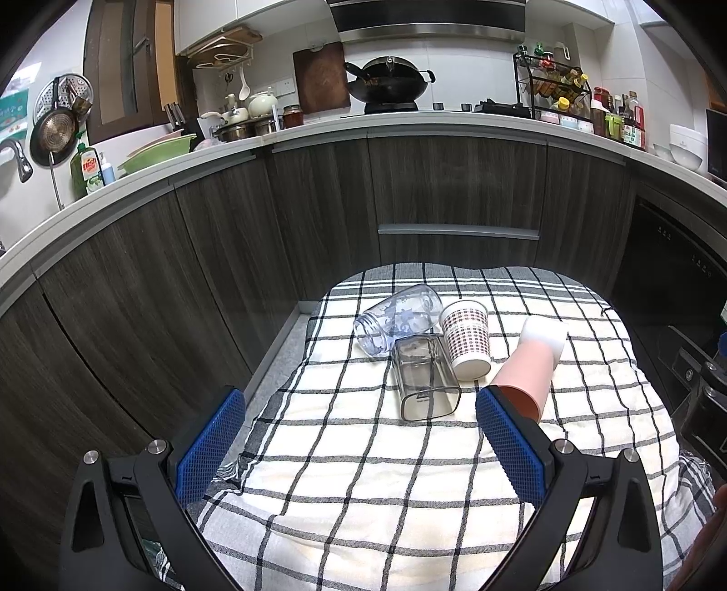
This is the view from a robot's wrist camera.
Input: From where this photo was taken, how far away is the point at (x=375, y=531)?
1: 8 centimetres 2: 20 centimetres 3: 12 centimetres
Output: 2
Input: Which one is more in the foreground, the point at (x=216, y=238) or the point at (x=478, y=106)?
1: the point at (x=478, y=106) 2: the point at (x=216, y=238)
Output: 2
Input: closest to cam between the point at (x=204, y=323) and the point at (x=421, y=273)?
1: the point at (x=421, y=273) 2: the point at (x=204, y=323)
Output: 1
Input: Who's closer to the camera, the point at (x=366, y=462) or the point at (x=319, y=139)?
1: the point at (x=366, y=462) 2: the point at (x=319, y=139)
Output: 1
